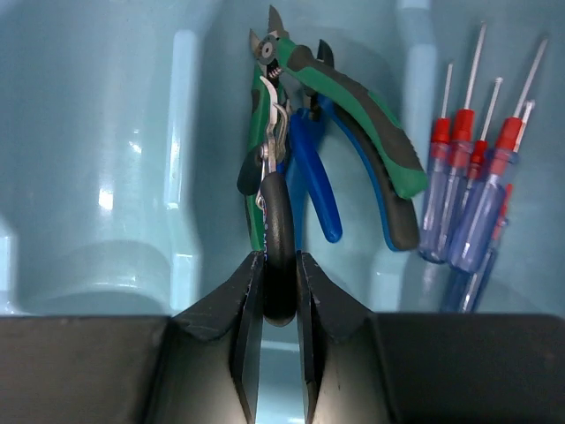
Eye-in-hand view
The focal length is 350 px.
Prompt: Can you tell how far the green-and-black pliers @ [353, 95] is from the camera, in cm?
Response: ~16.7 centimetres

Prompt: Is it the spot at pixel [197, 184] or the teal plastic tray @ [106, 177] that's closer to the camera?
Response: The spot at pixel [197, 184]

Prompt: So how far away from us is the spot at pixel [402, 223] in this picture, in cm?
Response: ~15.4 centimetres

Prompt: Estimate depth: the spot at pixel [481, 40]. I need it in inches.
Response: ~8.9 inches

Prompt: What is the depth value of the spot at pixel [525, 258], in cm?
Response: ~21.5 centimetres

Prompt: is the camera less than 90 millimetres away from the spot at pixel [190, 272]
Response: No

